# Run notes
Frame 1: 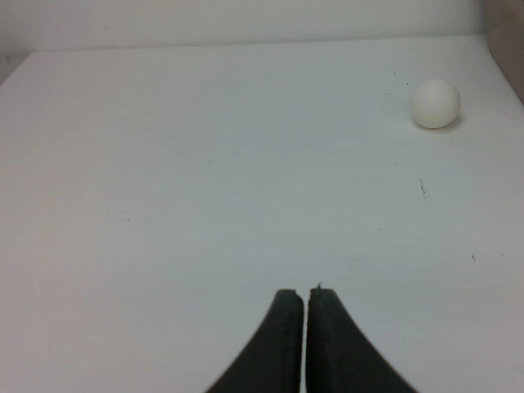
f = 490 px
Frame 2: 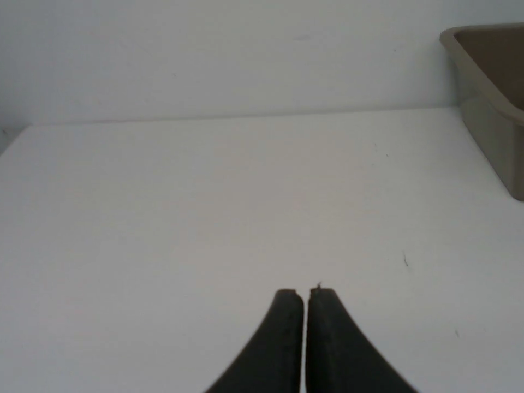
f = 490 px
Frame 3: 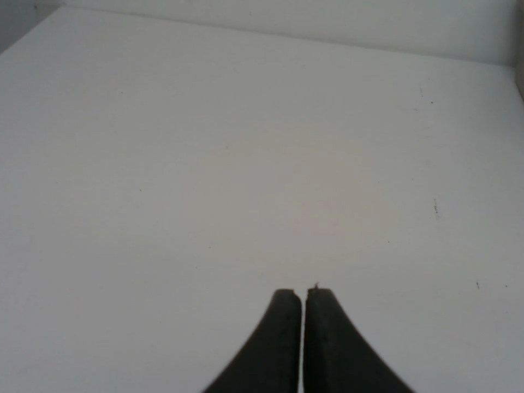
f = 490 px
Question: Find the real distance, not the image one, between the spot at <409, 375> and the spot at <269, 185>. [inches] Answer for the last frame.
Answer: ~6.4 in

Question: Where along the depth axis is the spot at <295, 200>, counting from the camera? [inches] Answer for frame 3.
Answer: That's 13.7 in.

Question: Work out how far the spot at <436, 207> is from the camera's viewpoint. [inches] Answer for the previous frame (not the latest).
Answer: The spot at <436, 207> sits about 16.3 in away.

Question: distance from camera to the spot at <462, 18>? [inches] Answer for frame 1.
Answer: Approximately 21.0 in.

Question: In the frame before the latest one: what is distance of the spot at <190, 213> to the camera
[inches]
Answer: I'd estimate 17.1 in.

